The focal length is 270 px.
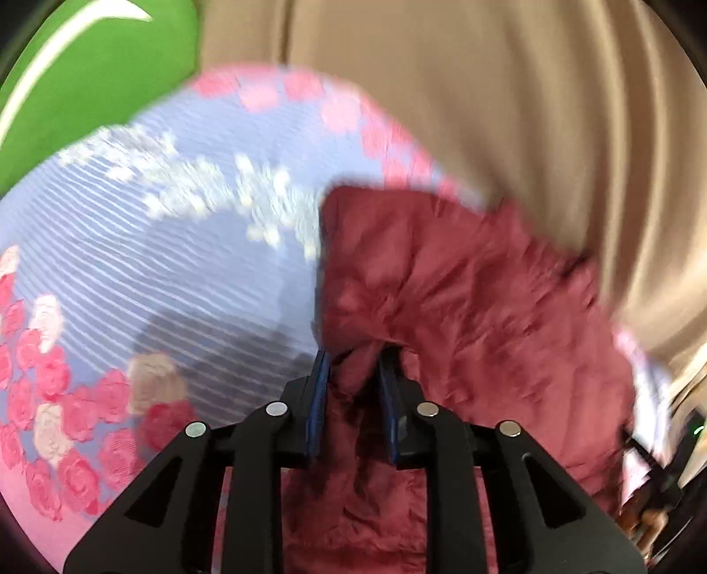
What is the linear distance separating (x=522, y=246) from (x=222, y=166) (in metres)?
0.28

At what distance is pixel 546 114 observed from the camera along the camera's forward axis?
0.595 feet

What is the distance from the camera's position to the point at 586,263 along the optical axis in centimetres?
25.9

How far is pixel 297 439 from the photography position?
0.07 meters

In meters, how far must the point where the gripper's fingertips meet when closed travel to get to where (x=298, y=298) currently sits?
0.06

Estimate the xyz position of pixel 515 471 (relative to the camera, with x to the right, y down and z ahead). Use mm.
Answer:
(42, 47, 50)

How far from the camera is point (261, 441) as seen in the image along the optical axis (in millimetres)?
63

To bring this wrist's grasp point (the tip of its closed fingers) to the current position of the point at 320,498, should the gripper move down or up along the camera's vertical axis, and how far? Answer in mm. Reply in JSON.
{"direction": "down", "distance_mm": 60}

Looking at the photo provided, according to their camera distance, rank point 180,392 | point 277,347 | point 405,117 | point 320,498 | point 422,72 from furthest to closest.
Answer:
point 405,117 → point 422,72 → point 277,347 → point 180,392 → point 320,498

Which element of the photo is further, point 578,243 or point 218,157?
point 578,243

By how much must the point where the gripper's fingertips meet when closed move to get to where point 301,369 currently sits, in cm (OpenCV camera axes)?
(-3.0, 1.1, 2.3)

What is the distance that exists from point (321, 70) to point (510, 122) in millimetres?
200

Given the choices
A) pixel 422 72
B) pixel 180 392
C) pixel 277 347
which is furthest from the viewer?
pixel 422 72

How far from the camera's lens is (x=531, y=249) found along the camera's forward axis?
0.790 feet

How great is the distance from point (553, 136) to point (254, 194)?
0.30m

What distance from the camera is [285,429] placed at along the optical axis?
7.2cm

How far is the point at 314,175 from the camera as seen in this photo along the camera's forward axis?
207 mm

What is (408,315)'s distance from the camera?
0.16m

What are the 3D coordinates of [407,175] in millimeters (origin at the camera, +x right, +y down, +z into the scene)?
(56, -120, 263)

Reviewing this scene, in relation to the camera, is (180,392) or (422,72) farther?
(422,72)

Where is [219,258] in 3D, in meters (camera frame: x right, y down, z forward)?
(-0.086, -0.021, 0.161)

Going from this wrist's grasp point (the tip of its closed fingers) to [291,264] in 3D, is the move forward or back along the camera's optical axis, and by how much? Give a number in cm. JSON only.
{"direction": "forward", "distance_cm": 5.3}

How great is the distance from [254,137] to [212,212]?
0.07m

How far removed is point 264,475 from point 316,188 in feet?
0.66

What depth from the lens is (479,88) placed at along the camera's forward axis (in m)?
0.19

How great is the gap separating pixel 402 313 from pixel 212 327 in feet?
0.37

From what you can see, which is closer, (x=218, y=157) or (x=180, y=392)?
(x=180, y=392)
